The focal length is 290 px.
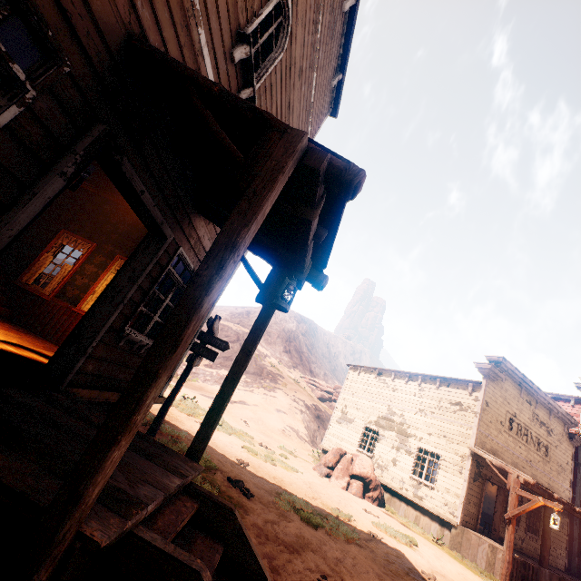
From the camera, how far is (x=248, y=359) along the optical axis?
3.71m

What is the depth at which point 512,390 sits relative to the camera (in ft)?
50.7

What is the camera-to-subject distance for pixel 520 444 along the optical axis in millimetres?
15195

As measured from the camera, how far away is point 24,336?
5.66 metres

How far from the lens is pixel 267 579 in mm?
2494

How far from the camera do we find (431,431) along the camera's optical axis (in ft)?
49.7

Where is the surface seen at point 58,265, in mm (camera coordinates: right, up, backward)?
(-5776, 622, -7234)

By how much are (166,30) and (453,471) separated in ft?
57.3

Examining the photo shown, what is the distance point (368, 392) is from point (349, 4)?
64.0 ft

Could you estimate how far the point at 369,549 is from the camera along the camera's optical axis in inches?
275

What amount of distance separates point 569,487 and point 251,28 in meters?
26.2

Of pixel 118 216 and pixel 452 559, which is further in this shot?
pixel 452 559

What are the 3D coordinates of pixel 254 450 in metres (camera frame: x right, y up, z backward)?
(-1.46, -6.53, -11.84)

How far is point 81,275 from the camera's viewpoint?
718 centimetres

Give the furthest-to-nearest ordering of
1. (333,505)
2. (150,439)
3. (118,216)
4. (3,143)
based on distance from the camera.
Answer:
(333,505) > (118,216) > (150,439) > (3,143)

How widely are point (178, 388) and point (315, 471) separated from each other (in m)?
11.0

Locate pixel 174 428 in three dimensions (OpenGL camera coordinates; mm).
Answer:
(-3440, -4114, -8633)

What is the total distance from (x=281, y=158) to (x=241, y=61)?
322cm

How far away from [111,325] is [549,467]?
23.0 metres

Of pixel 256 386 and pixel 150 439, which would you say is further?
pixel 256 386

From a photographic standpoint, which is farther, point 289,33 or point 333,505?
point 333,505

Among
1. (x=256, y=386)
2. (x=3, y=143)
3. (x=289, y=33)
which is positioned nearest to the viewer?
(x=3, y=143)

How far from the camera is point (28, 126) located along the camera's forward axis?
2.12 m
